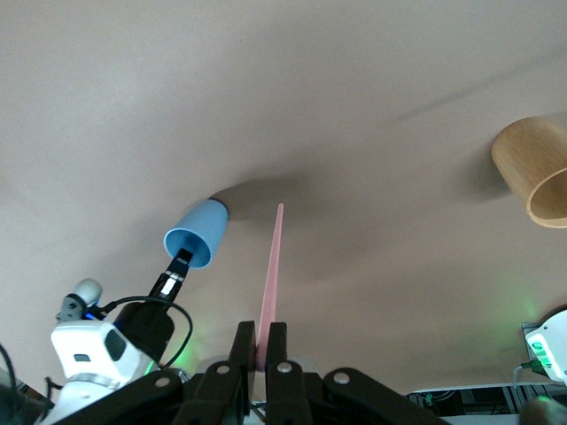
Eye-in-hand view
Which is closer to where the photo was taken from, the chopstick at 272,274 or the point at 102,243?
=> the chopstick at 272,274
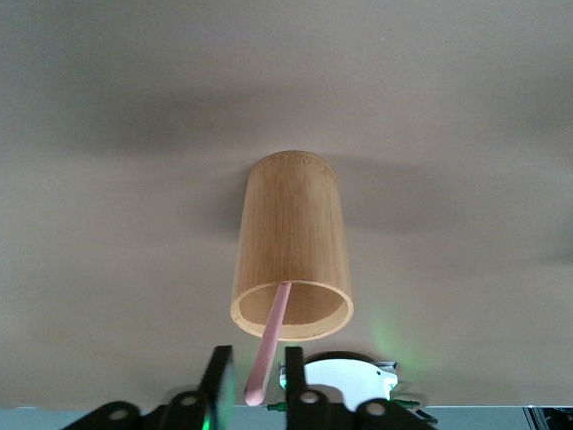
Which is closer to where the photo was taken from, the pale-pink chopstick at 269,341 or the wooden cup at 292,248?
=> the pale-pink chopstick
